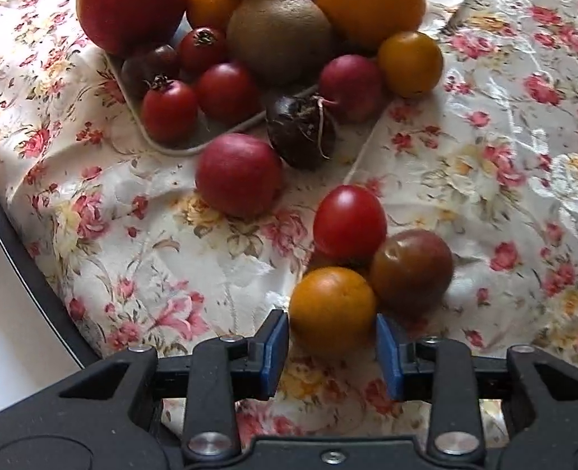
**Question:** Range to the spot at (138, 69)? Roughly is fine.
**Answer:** Approximately 0.22 metres.

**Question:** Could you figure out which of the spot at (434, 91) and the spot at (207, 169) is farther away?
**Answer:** The spot at (434, 91).

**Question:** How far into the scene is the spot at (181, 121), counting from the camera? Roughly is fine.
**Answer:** Approximately 0.21 metres.

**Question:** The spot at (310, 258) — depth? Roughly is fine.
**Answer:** Approximately 0.19 metres.

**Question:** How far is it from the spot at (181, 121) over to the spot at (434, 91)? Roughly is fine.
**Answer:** Approximately 0.14 metres.

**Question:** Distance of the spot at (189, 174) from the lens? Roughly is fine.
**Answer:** Approximately 0.21 metres.

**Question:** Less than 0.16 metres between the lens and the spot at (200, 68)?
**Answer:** No.

